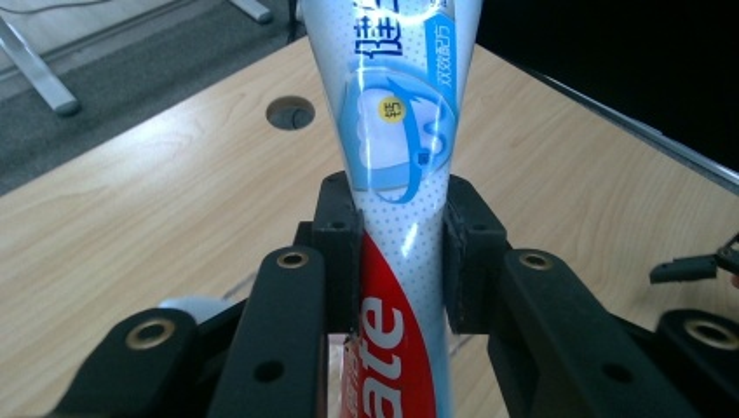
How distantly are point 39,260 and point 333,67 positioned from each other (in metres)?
0.317

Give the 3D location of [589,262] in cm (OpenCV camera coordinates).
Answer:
(18.8, 4.5, 32.1)

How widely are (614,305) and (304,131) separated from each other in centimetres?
31.0

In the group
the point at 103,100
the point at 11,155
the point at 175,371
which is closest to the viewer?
the point at 175,371

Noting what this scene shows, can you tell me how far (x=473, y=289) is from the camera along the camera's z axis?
0.082 metres

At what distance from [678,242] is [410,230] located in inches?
14.65

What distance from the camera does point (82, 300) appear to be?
27.0cm

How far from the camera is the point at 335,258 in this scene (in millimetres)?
80

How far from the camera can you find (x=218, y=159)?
1.127 feet

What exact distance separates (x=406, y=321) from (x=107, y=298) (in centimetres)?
27.4

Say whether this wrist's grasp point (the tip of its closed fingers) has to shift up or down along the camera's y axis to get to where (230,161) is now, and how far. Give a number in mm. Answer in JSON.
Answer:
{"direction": "up", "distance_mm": 39}

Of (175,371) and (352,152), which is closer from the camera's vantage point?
(175,371)

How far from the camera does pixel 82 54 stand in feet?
4.084

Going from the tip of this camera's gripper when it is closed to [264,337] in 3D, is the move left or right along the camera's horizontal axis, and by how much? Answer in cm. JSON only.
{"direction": "left", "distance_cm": 2.0}

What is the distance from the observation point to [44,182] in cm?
31.7

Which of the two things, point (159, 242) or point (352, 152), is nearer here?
point (352, 152)

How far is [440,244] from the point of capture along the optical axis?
9.2 centimetres

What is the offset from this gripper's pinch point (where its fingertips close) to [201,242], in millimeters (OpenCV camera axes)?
(-139, 31, 193)

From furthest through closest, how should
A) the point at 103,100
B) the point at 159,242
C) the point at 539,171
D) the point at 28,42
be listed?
the point at 28,42
the point at 103,100
the point at 539,171
the point at 159,242

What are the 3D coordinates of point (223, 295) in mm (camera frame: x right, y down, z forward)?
(-108, 64, 280)

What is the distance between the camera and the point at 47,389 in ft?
0.787

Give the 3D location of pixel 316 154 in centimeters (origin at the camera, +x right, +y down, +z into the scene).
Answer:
(-5.0, -5.2, 35.6)

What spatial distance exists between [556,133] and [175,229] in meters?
0.380

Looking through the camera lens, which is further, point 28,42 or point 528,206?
point 28,42

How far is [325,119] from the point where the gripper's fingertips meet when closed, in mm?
290

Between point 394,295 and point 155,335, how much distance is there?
0.048 meters

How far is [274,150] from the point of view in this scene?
1.163 ft
